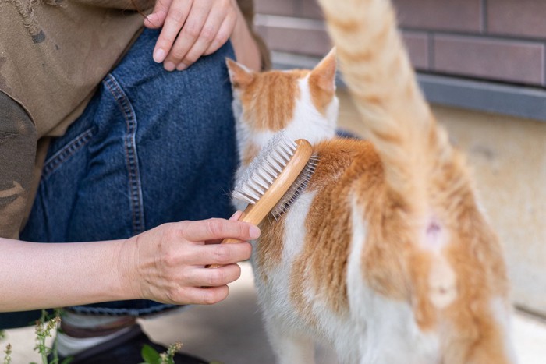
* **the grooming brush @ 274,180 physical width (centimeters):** 5.8
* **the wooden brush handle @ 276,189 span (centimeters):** 15.7
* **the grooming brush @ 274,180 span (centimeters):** 16.1
